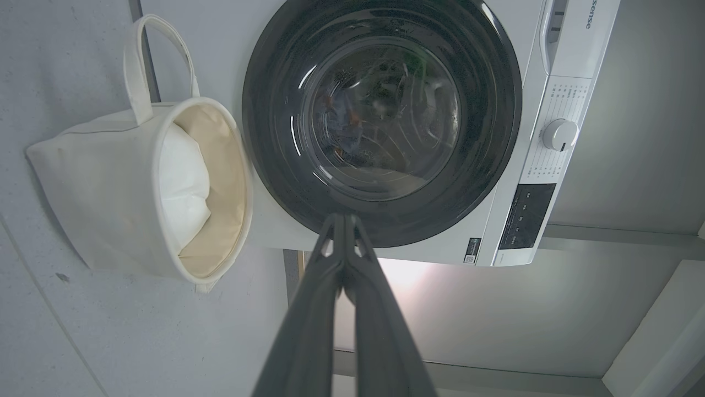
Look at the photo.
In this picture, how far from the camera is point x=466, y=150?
roughly 0.481 m
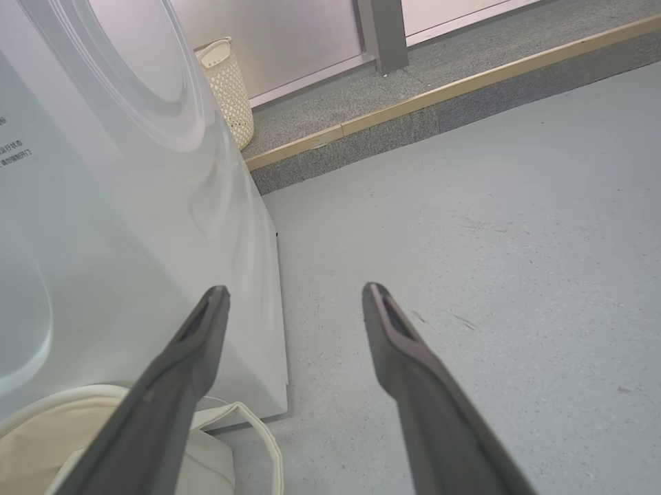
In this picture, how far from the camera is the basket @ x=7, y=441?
roughly 0.332 m
